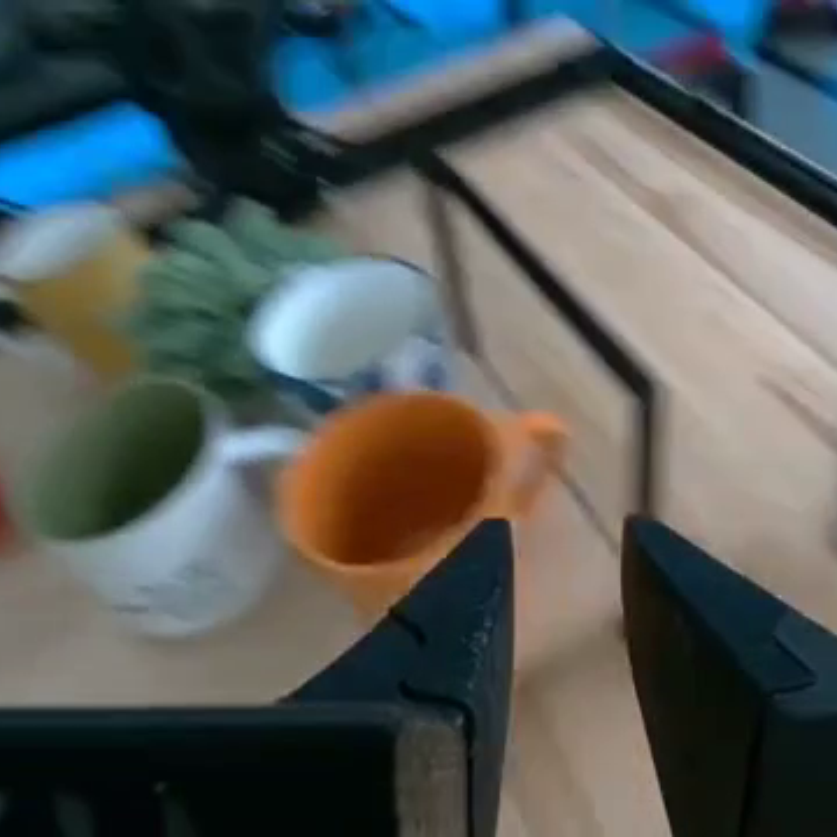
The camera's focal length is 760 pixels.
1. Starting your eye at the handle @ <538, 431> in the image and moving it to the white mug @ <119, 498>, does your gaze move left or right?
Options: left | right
left
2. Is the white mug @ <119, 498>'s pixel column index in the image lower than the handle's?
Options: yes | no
yes
